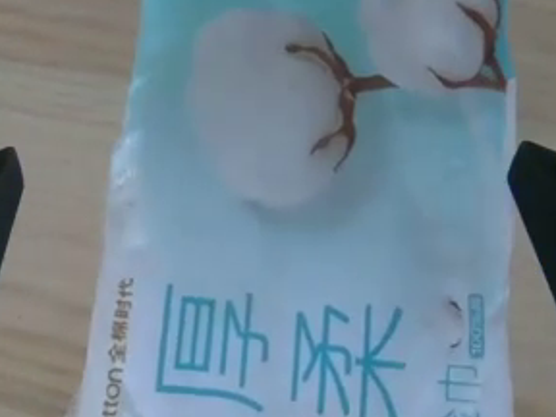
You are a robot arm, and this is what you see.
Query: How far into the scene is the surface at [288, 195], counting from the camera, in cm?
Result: 15.8
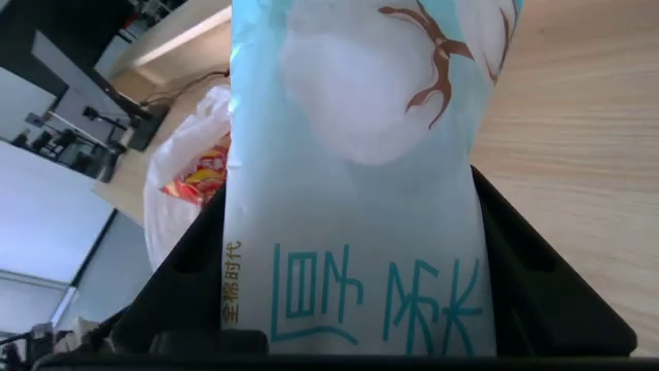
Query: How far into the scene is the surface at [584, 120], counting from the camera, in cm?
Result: 29.5
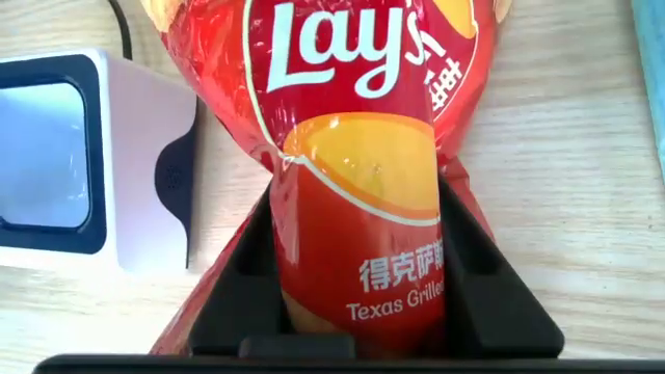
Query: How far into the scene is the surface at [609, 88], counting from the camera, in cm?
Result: 16.8
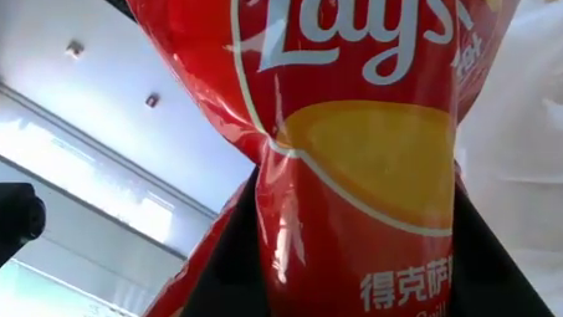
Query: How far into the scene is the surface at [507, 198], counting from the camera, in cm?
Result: 38.6
